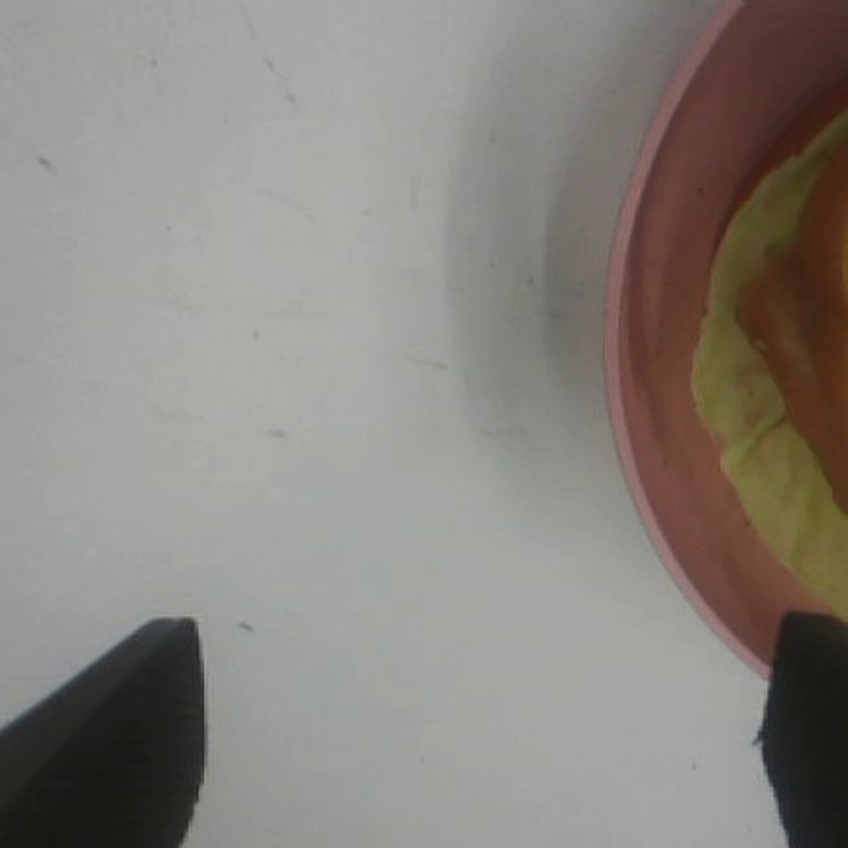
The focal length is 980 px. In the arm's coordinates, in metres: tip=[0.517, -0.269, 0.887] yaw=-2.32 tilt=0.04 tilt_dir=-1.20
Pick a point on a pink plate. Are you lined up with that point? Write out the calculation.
Pink plate: pixel (764, 59)
Going straight down, the gripper lands at: (467, 386)
Error right in the image: about 0.064 m
Error up in the image: about 0.077 m
Image right, in the arm's axes = (cos(yaw), sin(yaw)) = (cos(-2.32), sin(-2.32)) = (-0.681, -0.732)
Image up, in the arm's axes = (-sin(yaw), cos(yaw)) = (0.732, -0.681)
Move = error right * image right + error up * image up = 0.064 * (-0.681, -0.732) + 0.077 * (0.732, -0.681) = (0.013, -0.099) m
Goal = tip + move = (0.517, -0.269) + (0.013, -0.099) = (0.530, -0.368) m
Distance to move = sqrt(0.013^2 + (-0.099)^2) = 0.100 m
Lined up (within 0.02 m)? 0.100 >= 0.02, so no
